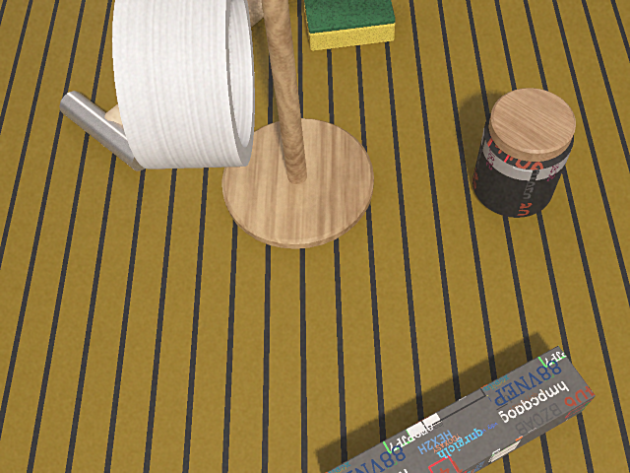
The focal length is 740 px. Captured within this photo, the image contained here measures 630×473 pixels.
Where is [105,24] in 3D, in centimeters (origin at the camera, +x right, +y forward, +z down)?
(-23.2, 82.2, -23.5)

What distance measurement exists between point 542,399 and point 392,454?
11.8 cm

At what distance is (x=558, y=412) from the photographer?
0.539 m

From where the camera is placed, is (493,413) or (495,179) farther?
(495,179)

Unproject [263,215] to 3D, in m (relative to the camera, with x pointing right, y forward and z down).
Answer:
(-0.047, 0.669, -0.019)

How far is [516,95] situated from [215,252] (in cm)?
29.3

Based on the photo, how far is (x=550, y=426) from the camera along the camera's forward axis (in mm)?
558

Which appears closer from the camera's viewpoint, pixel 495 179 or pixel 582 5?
pixel 495 179

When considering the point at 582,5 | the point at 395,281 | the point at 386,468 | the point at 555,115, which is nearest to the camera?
the point at 386,468

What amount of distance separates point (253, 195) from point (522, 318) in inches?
10.24

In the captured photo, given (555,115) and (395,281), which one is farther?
(395,281)

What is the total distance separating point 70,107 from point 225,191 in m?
0.187

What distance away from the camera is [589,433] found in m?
0.571

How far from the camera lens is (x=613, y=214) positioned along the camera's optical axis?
0.667 metres

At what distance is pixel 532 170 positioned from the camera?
0.601 meters

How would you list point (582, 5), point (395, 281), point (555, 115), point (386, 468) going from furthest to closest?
point (582, 5) > point (395, 281) > point (555, 115) > point (386, 468)

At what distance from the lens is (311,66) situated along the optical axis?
775 millimetres

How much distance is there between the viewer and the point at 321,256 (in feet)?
2.169

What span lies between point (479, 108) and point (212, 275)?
0.311m

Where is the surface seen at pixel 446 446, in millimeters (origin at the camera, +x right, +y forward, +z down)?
(94, 531, 150)

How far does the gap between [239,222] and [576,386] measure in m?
0.313

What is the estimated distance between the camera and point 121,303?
64.9cm

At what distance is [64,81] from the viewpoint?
2.568 feet
